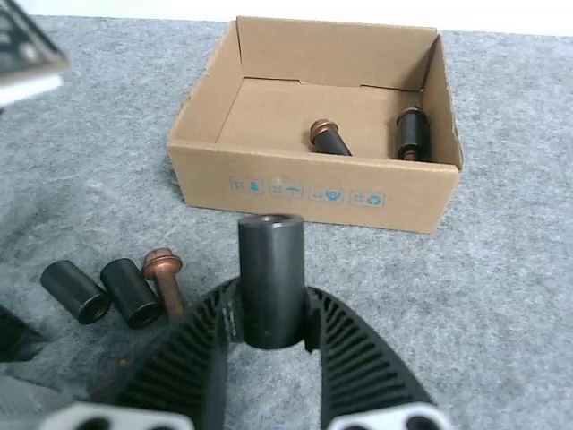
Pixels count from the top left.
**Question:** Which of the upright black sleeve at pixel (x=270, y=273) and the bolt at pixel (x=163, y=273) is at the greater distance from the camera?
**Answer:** The bolt

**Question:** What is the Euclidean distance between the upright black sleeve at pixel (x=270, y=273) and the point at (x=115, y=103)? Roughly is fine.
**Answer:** About 0.27 m

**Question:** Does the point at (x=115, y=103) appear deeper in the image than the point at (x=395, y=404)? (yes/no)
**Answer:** Yes

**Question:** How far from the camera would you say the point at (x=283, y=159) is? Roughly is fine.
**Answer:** About 0.21 m

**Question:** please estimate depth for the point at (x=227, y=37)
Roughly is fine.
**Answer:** About 0.29 m

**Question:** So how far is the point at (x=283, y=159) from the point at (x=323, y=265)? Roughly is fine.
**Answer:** About 0.06 m

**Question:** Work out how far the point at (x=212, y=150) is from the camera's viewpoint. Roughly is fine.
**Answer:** About 0.21 m

